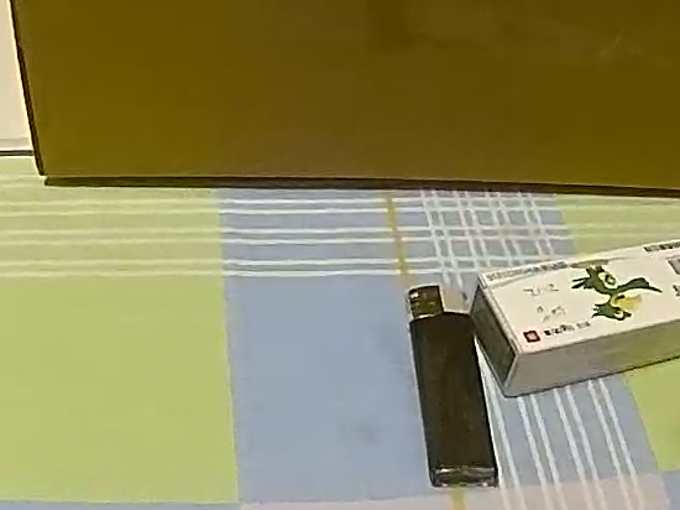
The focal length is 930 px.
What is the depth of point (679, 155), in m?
0.39
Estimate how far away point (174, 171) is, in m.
0.38
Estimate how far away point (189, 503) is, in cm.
28.8
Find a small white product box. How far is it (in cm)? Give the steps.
Pixel: (634, 305)
Opposite edges: (618, 250), (644, 364)
Span in the image = √((644 - 618)² + (364 - 250)²) = 117 px
Physical span ≈ 4.4 cm
Depth = focal length · physical span / span in the image = 930 · 4.4 / 117 = 35.0 cm
